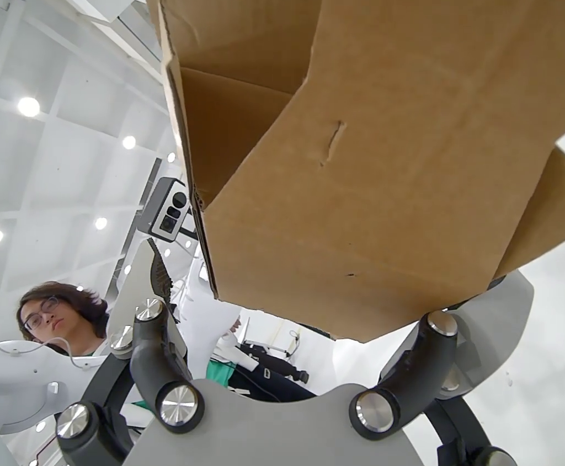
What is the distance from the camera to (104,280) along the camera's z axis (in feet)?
14.760

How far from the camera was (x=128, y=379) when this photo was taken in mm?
78

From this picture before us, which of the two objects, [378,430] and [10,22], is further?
[10,22]

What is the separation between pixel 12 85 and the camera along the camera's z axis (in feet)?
10.309

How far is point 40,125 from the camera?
3607 millimetres

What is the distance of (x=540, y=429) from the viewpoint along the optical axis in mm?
178

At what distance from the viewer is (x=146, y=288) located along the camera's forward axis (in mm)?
100

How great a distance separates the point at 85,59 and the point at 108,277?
3383 mm

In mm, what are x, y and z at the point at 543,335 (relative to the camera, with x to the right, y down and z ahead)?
(219, 86, 207)

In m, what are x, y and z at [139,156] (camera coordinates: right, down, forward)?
(-2.413, -1.279, 4.445)

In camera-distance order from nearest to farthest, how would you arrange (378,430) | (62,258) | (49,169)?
(378,430), (49,169), (62,258)

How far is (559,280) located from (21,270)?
5.542 m

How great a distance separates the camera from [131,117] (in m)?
4.385

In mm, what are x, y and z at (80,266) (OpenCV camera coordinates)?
(-3274, 535, 4313)

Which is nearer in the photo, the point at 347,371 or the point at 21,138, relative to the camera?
the point at 347,371

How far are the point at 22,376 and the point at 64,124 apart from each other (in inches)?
186.46

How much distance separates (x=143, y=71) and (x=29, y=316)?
4899 millimetres

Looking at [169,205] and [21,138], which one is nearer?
[169,205]

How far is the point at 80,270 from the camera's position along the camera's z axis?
14.179ft

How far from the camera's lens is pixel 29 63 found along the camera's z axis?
3214mm

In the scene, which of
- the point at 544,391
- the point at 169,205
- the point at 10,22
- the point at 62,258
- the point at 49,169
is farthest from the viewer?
the point at 62,258

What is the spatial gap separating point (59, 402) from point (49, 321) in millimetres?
485

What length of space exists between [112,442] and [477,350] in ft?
0.337
